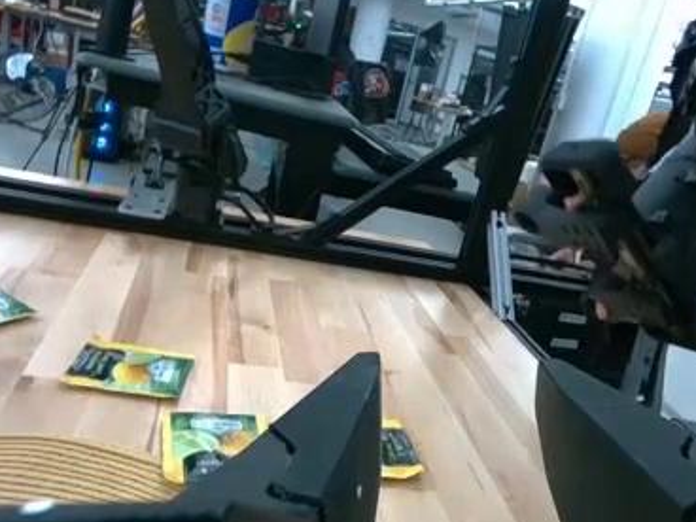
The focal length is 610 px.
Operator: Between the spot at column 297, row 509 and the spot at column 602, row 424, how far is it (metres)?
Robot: 0.04 meters
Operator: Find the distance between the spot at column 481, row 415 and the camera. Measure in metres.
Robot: 0.51 meters
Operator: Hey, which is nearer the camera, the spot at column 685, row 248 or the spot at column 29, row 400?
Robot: The spot at column 685, row 248
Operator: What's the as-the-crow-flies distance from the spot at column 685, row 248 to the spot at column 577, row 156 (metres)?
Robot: 0.09 meters
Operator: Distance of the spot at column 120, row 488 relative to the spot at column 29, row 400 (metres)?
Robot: 0.11 meters
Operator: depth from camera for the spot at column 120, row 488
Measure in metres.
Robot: 0.35 meters
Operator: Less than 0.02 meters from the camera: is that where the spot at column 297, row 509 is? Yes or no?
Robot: No
